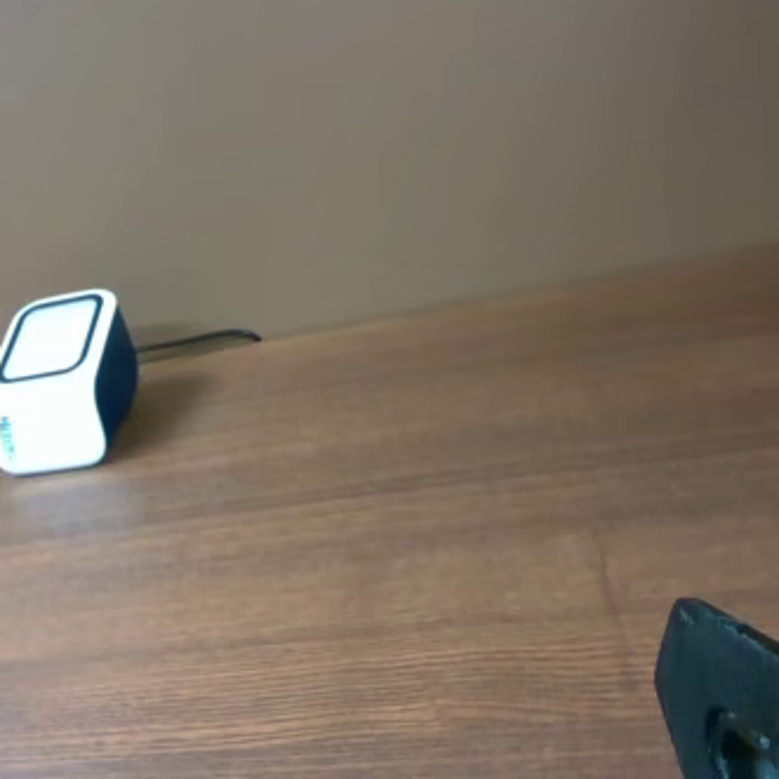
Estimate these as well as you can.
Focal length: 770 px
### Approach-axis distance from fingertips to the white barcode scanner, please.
15.2 inches.

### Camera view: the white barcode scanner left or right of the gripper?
Left.

